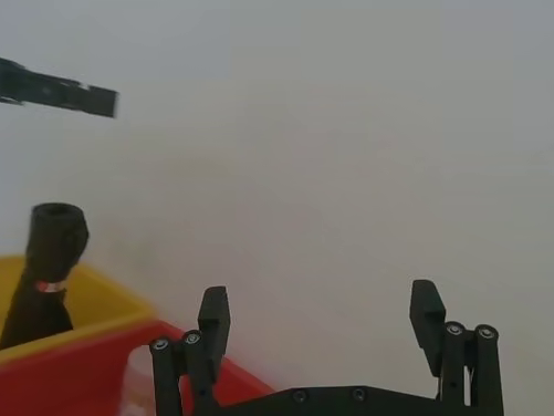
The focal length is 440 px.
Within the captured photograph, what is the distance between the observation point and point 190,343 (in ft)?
0.490

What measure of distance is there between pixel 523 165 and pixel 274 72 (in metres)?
0.245

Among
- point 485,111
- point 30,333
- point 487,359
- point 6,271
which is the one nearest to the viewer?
point 487,359

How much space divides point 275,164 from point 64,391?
0.275 m

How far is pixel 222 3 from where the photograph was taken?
457 millimetres

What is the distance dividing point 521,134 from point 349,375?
10.31 inches

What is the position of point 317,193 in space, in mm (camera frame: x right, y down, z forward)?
(40, -14, 419)

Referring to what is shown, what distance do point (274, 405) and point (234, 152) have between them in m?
0.367

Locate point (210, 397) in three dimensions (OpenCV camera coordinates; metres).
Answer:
(-0.020, 0.057, 0.131)

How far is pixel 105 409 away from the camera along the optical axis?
407mm

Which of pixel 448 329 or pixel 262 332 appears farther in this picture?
pixel 262 332

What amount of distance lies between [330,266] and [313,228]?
0.039 metres

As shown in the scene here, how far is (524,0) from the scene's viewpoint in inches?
12.80

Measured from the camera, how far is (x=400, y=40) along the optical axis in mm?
373

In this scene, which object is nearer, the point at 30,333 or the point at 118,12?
the point at 30,333

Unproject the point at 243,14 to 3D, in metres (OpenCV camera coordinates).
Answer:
(-0.034, -0.198, 0.445)

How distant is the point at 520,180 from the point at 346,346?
213mm

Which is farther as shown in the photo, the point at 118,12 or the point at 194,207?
the point at 118,12

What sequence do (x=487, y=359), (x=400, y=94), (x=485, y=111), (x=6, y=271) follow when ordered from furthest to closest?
1. (x=6, y=271)
2. (x=400, y=94)
3. (x=485, y=111)
4. (x=487, y=359)

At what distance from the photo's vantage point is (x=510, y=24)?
0.330m

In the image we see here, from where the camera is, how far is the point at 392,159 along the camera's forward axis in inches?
15.10

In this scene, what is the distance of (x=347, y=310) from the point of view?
0.408m

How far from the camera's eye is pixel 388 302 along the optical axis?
0.390 m
